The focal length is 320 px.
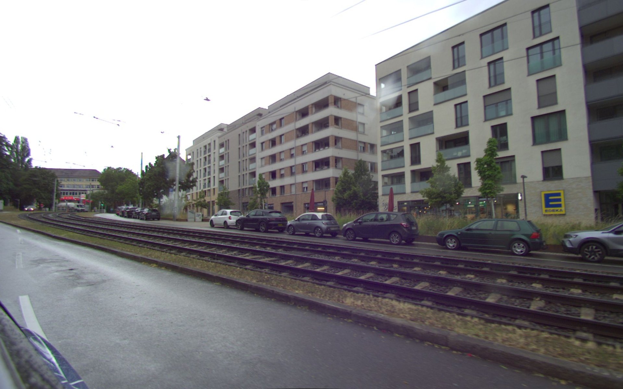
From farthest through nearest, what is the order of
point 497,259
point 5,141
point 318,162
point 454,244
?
point 5,141
point 318,162
point 454,244
point 497,259

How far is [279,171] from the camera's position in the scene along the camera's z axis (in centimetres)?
5579

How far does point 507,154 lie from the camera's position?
1082 inches

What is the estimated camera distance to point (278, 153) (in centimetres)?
5602

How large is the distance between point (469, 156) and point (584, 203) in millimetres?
9265

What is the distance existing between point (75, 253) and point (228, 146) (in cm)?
6438

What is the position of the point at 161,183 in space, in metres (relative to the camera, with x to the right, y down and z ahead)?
(-20.18, -1.32, 44.96)

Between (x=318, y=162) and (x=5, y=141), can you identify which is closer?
(x=318, y=162)

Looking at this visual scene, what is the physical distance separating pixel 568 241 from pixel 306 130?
43889 millimetres

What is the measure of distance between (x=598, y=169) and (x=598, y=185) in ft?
3.76

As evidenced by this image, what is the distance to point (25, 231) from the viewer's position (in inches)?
738

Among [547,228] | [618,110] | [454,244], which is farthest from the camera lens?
[618,110]

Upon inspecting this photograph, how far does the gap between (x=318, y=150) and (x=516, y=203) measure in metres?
27.0

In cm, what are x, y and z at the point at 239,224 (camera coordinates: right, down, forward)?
(-505, 226, 2435)

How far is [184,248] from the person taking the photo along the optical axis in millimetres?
12536

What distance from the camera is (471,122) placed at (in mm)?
30042

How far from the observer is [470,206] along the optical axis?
79.6m

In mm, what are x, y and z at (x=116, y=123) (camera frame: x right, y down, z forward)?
(-9692, -3471, 16493)

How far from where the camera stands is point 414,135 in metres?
34.7

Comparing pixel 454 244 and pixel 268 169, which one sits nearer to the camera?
pixel 454 244

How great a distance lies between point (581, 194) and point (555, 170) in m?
2.48

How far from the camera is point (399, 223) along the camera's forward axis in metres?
15.7

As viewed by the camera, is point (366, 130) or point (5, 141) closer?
point (366, 130)
